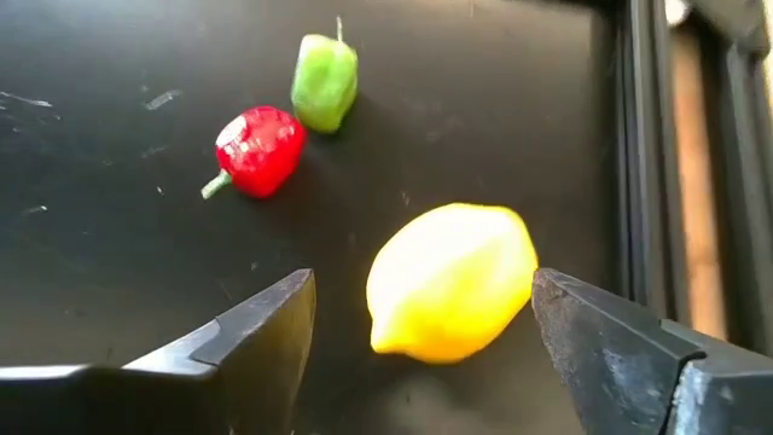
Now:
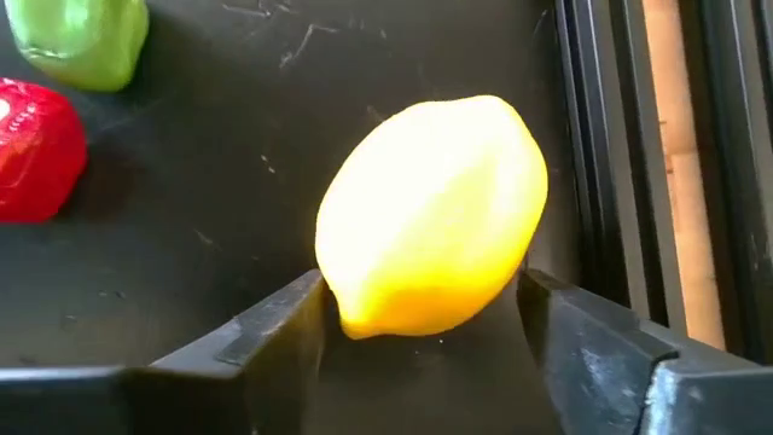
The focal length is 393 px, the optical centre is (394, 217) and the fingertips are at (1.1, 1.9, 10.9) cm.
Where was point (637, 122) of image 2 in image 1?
[669, 235]
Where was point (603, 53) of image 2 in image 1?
[648, 191]
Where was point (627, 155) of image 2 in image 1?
[660, 258]
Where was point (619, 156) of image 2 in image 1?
[653, 257]
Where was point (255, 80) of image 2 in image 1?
[408, 144]
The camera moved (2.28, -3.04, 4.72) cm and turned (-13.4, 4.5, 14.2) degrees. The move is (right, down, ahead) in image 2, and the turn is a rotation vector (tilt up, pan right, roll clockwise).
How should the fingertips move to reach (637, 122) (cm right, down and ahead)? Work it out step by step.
In image 1: (669, 235)
Lens distortion: small
Corrected for the turn = (669, 235) rotated by (13.4, -4.5, -14.2) degrees = (619, 80)
Disparity in y = 80 - 122 = -42 px
Pixels from centre = 80 - 217 = -137 px
Depth = (focal length * move down - pixels from centre * move ahead) / disparity = (393 * (-3.04) - (-137) * 4.72) / (-42) = (-1194.72 - (-646.64)) / (-42) = -548.08 / (-42) = 13.0 cm
Right of the camera = (x - centre x) * depth / focal length = (637 - 394) * 13.0 / 393 = 8.0 cm
Down from the camera = (y - centre y) * depth / focal length = (122 - 217) * 13.0 / 393 = -3.1 cm
Offset = (right, down, depth) - fingertips = (8.0, -3.1, 13.0) - (1.1, 1.9, 10.9) = (6.9, -5.0, 2.1) cm
Between the fingers? no
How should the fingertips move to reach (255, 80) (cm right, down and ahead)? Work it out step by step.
In image 1: (408, 144)
Lens distortion: small
Corrected for the turn = (408, 144) rotated by (13.4, -4.5, -14.2) degrees = (345, 46)
Disparity in x = 345 - 255 = 90 px
Pixels from centre = 345 - 394 = -49 px
Depth = (focal length * move right - pixels from centre * move ahead) / disparity = (393 * 2.28 - (-49) * 4.72) / 90 = (896.04 - (-231.28)) / 90 = 1127.32 / 90 = 12.5 cm
Right of the camera = (x - centre x) * depth / focal length = (255 - 394) * 12.5 / 393 = -4.4 cm
Down from the camera = (y - centre y) * depth / focal length = (80 - 217) * 12.5 / 393 = -4.4 cm
Offset = (right, down, depth) - fingertips = (-4.4, -4.4, 12.5) - (1.1, 1.9, 10.9) = (-5.5, -6.3, 1.6) cm
Between the fingers? no
